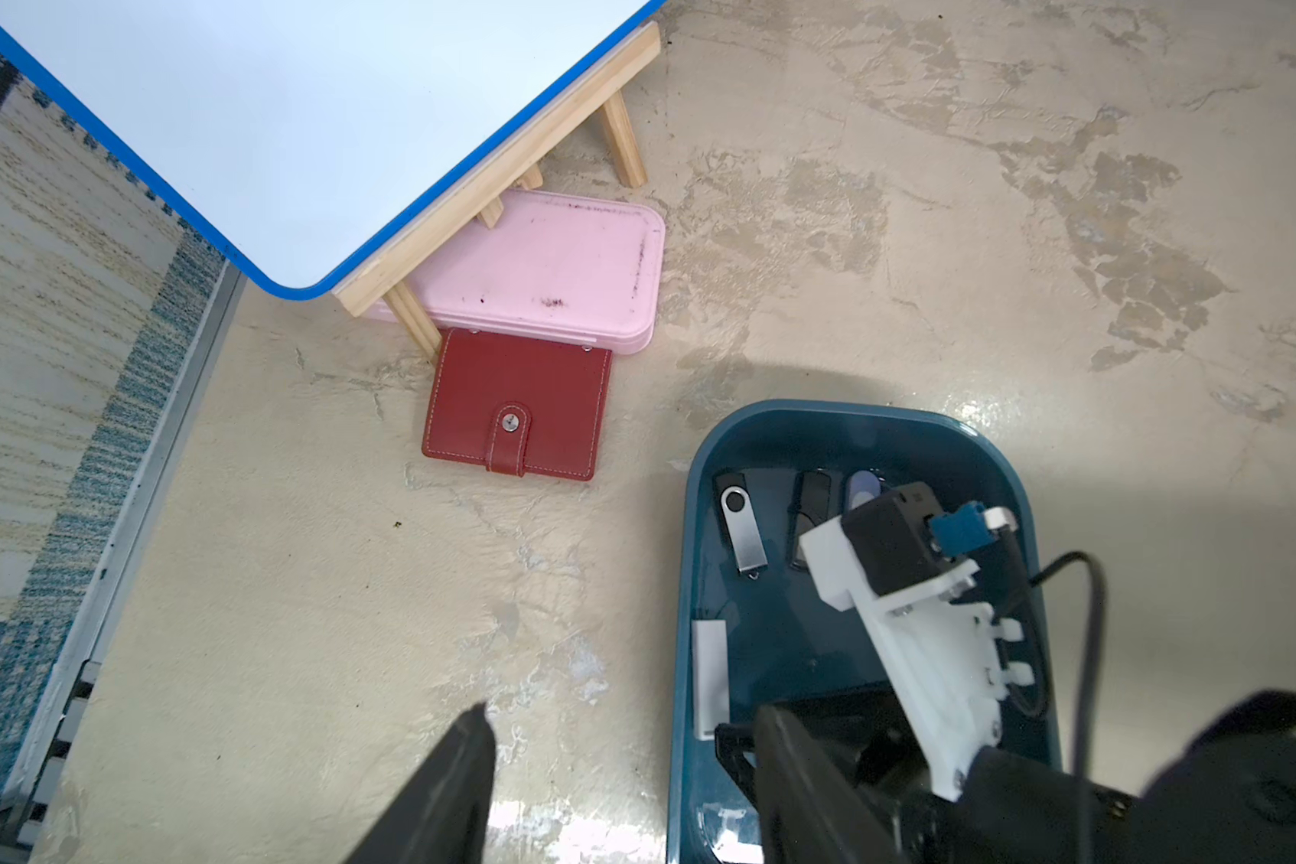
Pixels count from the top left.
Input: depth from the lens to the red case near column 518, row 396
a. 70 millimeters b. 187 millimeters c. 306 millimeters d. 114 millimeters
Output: c
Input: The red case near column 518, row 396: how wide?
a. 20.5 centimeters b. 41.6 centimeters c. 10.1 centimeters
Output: c
